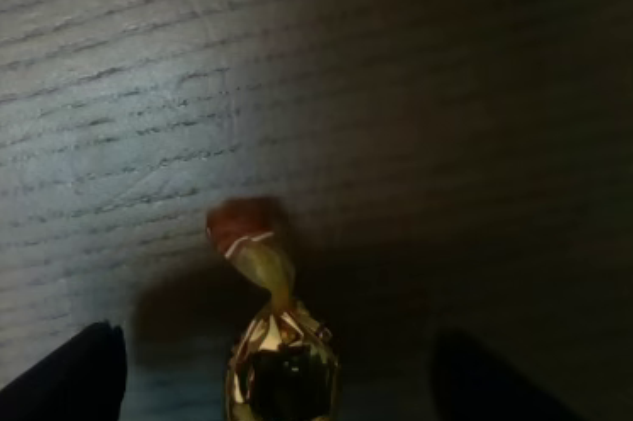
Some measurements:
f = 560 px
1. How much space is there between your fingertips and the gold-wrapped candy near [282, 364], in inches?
0.5
